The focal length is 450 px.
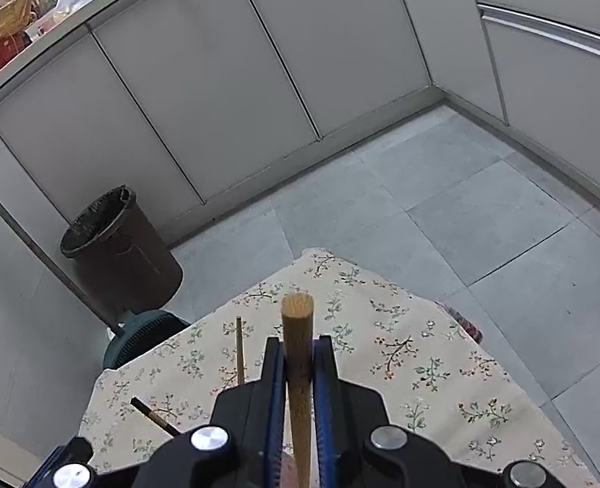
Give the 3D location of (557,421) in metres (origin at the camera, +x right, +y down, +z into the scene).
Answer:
(0.405, 0.278, 0.575)

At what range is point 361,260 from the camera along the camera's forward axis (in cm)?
103.1

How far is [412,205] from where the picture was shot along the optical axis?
3.585 ft

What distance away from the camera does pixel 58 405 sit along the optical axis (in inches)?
33.01

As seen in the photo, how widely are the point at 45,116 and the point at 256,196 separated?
0.698m

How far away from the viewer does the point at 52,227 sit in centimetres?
117.0

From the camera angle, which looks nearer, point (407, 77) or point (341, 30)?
point (341, 30)

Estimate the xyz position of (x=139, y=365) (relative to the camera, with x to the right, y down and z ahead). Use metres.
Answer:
(-0.256, 0.193, 0.662)

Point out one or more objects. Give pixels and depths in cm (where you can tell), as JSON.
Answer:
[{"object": "bamboo chopstick", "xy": [296, 344]}, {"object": "floral tablecloth", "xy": [422, 379], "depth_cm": 46.3}]

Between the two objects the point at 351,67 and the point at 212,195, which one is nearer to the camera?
the point at 351,67

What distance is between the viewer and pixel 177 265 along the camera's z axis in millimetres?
1299

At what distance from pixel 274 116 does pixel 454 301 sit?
0.747m

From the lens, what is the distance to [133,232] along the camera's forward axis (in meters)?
1.110

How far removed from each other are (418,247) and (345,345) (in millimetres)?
515

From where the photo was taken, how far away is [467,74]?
41.67 inches

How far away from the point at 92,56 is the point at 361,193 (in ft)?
2.728

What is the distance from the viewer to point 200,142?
4.102 feet

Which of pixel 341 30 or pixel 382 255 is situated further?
pixel 341 30
